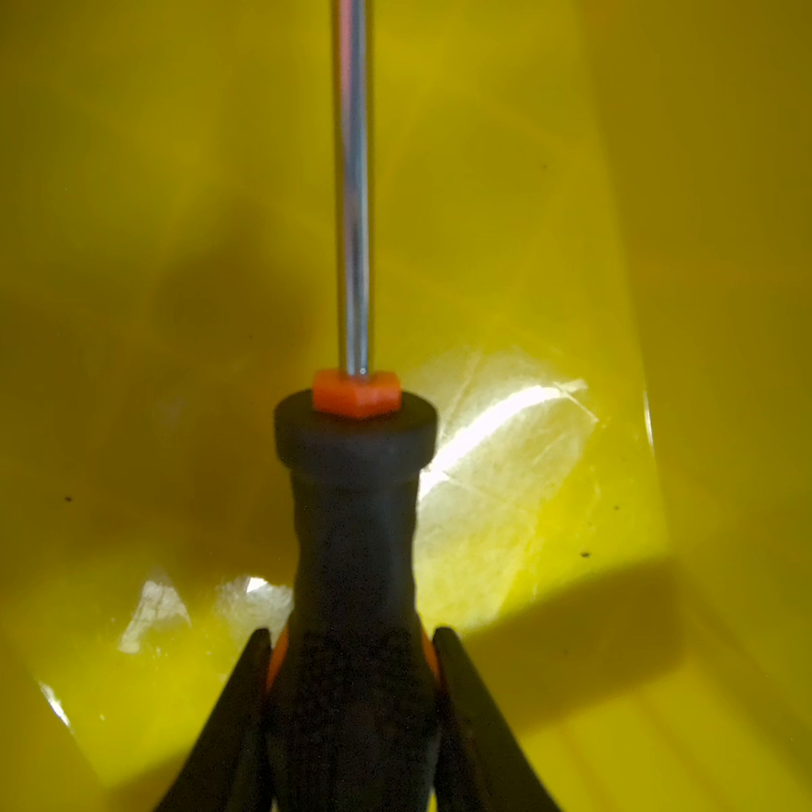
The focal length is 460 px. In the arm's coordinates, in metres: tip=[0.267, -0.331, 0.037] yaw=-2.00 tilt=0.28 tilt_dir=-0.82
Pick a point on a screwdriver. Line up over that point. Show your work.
Screwdriver: at (356, 720)
Spot straight below the gripper: (345, 600)
Error right in the picture ≈ -0.003 m
Error up in the picture ≈ 0.013 m (measured parallel to the ground, though from here the point appears below the landing spot)
Picture right, in the arm's axes = (cos(yaw), sin(yaw)) = (cos(-2.00), sin(-2.00)) = (-0.416, -0.909)
Picture up, in the arm's axes = (-sin(yaw), cos(yaw)) = (0.909, -0.416)
Move = error right · picture right + error up · picture up = -0.003 · (-0.416, -0.909) + 0.013 · (0.909, -0.416) = (0.013, -0.003) m
New position = tip + move = (0.267, -0.331) + (0.013, -0.003) = (0.280, -0.334) m
Distance to move = √(0.013² + (-0.003)²) = 0.013 m
Already lined up (within 0.02 m)? 0.013 < 0.02, so yes
